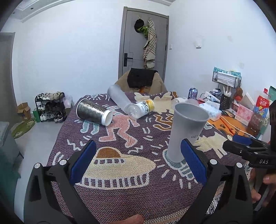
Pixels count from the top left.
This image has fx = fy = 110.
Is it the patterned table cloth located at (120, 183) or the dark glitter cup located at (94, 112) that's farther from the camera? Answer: the dark glitter cup
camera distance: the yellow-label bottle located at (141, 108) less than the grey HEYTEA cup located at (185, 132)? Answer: nope
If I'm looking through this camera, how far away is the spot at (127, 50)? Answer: around 1609 millimetres
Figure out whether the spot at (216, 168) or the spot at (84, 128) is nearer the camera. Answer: the spot at (216, 168)
